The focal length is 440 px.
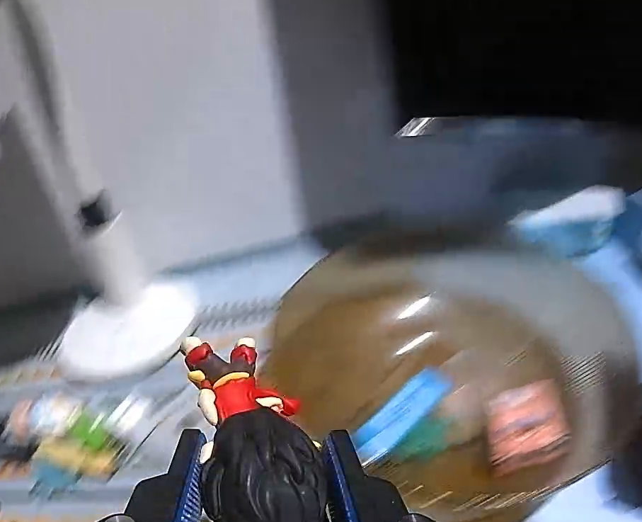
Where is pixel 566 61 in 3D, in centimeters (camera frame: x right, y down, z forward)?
(23.9, -19.8, 34.2)

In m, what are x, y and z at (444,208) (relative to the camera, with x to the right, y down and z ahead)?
(0.153, -0.067, 0.525)

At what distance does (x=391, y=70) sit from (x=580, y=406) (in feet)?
1.004

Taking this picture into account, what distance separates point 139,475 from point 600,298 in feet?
1.263

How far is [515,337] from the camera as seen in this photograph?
0.362 m

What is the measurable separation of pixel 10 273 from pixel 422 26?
0.558 m

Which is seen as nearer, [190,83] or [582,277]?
[582,277]

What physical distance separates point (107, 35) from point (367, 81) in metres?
0.272

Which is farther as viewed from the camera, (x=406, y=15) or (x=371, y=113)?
(x=371, y=113)

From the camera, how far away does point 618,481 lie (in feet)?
0.742

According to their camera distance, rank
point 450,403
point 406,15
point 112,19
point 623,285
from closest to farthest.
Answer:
1. point 450,403
2. point 406,15
3. point 112,19
4. point 623,285

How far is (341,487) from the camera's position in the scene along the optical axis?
3.51 inches

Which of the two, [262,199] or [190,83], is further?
[262,199]

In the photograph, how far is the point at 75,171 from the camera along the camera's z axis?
0.368 meters

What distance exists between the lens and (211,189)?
18.65 inches

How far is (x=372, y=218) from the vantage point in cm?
51.9

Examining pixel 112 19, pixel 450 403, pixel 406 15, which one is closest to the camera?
pixel 450 403

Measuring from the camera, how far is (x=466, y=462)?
26.2 centimetres

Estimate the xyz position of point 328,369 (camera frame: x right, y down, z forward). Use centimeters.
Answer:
(0.7, 8.4, 33.3)

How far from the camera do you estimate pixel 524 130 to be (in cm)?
37.4

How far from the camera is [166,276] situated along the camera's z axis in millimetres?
513

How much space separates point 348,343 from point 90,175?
0.957 ft
